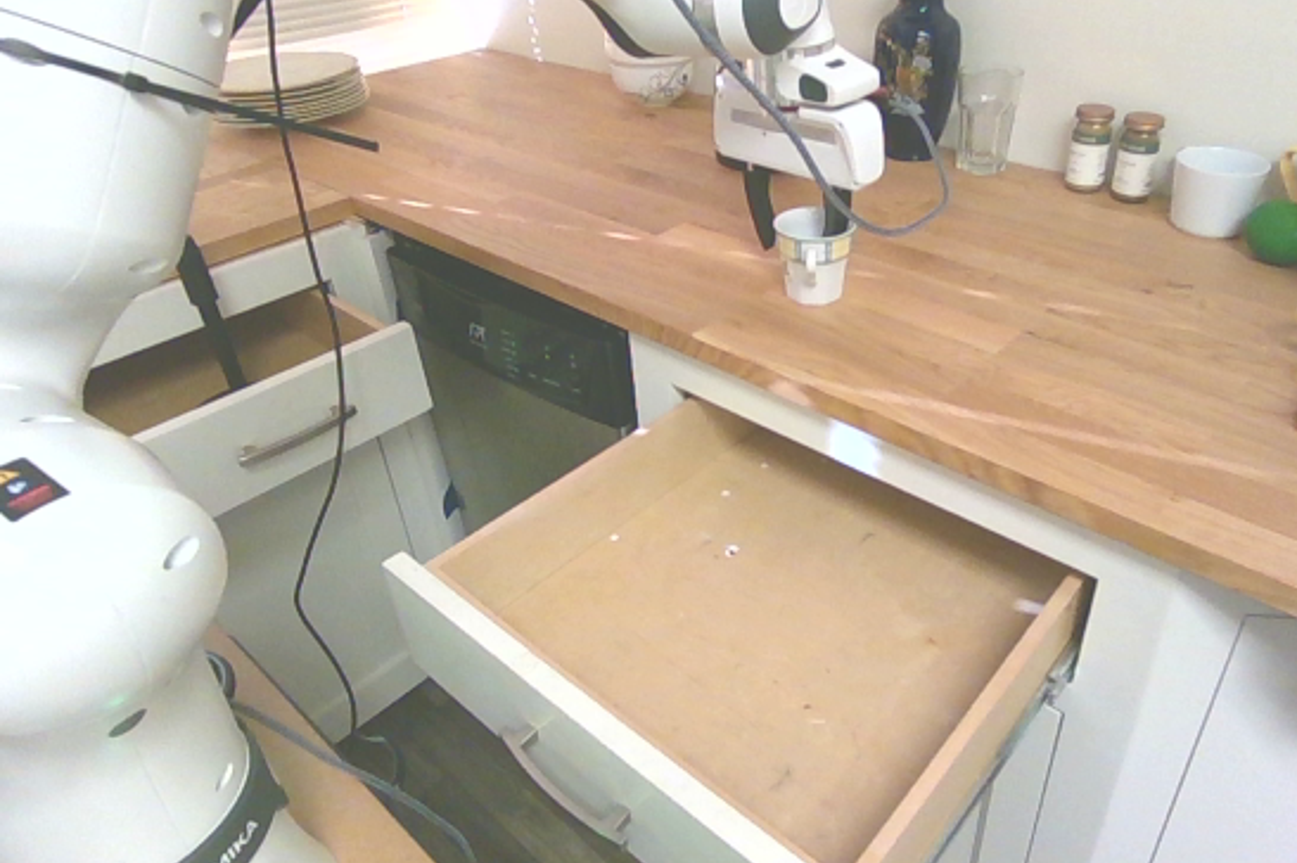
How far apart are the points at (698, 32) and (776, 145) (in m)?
0.18
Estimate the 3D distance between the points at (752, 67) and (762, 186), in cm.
14.0
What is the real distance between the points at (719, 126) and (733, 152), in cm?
3.0
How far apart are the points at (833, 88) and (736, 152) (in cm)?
17.2
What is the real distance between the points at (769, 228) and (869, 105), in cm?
19.3
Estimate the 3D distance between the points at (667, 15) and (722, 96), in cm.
18.2
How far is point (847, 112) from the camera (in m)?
0.82
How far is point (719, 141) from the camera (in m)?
0.96
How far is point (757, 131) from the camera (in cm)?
91.7
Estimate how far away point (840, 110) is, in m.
0.82
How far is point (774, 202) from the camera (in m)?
0.98
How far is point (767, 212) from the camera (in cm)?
97.5
